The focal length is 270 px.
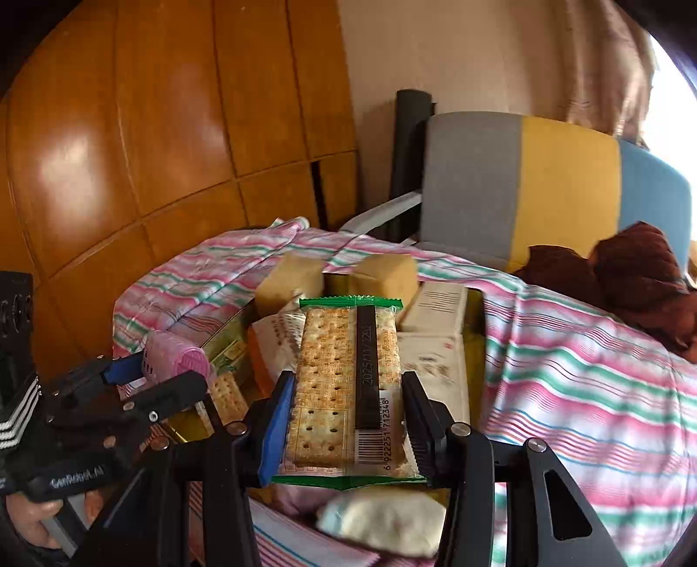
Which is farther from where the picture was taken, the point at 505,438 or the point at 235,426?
the point at 505,438

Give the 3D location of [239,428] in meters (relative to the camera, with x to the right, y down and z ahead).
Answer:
(-0.035, 0.039, 0.075)

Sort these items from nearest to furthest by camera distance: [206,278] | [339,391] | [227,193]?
1. [339,391]
2. [206,278]
3. [227,193]

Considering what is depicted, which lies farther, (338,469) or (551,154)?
(551,154)

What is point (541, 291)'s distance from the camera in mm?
348

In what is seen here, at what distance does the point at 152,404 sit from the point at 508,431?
0.252 meters

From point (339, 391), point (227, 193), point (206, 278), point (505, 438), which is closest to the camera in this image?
point (339, 391)

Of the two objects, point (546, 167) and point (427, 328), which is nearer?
point (427, 328)

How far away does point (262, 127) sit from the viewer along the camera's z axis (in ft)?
2.747

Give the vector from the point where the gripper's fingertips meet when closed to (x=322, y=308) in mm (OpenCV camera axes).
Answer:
(-15, -35, 15)

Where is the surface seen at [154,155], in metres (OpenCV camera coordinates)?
(-0.594, -0.464, 0.567)

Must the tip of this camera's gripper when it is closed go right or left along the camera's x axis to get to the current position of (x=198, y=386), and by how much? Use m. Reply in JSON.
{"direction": "left", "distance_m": 0.082}

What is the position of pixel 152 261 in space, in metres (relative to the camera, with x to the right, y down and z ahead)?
(-0.625, -0.145, 0.683)

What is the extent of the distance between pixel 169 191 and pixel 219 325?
616mm

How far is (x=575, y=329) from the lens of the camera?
26.3 cm

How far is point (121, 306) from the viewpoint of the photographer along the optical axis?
0.485 metres

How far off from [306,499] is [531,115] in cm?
131.0

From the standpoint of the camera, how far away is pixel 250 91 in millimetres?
720

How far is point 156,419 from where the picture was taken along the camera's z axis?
3.86 inches

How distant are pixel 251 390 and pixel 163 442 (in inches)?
8.08

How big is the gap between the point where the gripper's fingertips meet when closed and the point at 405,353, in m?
0.064

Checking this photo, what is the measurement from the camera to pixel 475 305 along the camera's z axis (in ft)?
0.910

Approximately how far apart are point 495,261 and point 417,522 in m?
0.901

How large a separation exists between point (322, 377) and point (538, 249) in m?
0.635

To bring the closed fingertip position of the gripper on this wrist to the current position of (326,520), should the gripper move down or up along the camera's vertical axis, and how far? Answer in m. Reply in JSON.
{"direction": "down", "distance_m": 0.079}

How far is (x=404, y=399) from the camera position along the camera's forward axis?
0.329ft

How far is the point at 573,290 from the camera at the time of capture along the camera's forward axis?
35.3 centimetres
